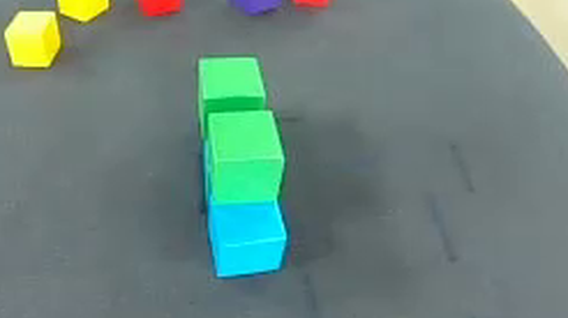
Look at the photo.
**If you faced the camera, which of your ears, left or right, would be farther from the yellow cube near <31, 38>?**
left

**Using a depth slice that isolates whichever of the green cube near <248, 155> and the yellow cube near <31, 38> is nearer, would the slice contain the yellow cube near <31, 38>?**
no

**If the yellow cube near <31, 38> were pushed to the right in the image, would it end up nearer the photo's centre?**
yes

